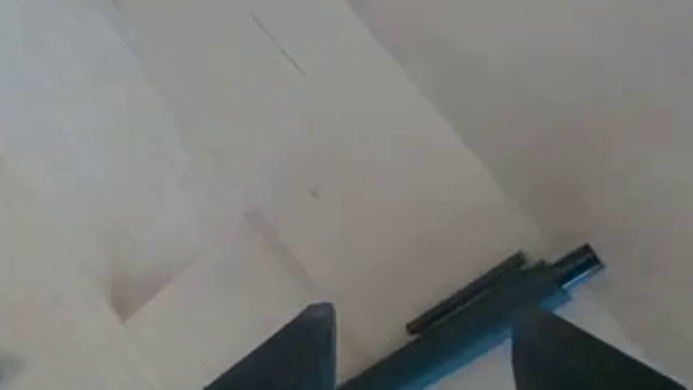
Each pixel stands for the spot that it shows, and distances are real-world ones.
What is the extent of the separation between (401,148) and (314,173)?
0.85 inches

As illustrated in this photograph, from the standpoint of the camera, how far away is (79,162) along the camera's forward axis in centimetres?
17.8

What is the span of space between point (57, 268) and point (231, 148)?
0.061 m

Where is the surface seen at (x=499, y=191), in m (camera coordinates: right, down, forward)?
(0.033, -0.001, 0.145)

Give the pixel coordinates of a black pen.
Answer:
(467, 332)

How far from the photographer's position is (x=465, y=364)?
0.148m

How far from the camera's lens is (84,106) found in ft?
0.579

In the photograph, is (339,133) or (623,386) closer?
(623,386)

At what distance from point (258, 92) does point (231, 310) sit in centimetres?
5.3

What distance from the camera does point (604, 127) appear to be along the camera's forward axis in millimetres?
137

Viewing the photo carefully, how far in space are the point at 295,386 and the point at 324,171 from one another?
9.1 centimetres

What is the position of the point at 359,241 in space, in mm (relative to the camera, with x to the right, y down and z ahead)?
(3, 11, 155)

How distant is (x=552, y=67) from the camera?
14.0cm

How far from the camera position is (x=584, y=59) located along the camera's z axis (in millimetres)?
138

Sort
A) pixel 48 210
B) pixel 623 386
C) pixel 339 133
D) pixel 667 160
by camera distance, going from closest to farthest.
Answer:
pixel 623 386, pixel 667 160, pixel 339 133, pixel 48 210

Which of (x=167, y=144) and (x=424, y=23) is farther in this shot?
(x=167, y=144)

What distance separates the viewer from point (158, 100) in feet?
0.557

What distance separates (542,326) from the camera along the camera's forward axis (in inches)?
3.58
